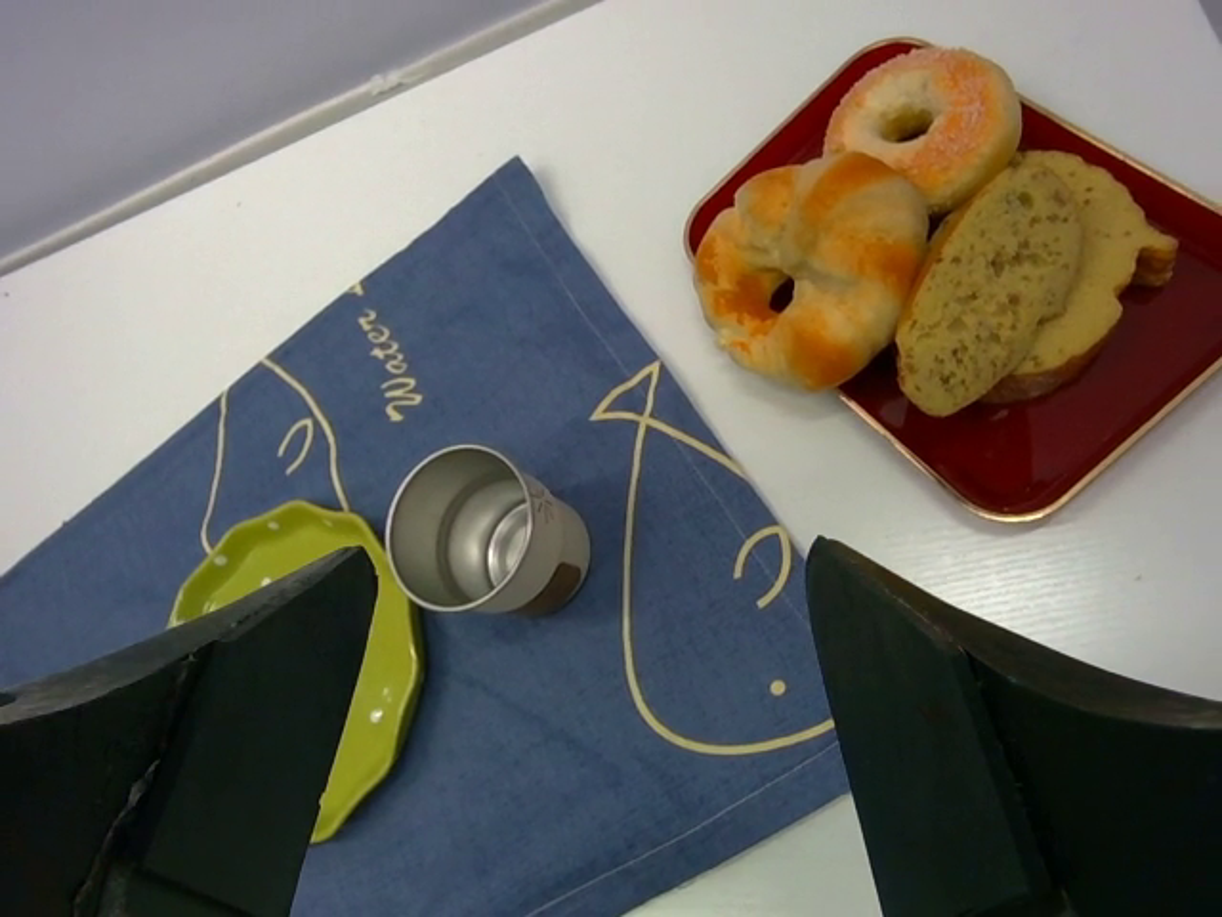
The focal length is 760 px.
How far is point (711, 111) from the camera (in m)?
0.457
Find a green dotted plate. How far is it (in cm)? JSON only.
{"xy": [291, 535], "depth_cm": 46.9}
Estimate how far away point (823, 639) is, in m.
0.140
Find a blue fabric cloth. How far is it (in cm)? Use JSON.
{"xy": [600, 749], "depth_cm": 36.9}
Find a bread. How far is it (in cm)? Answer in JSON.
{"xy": [999, 272], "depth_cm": 31.7}
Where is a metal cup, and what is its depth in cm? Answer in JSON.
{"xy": [482, 539], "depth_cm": 39.6}
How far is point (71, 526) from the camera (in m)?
0.556
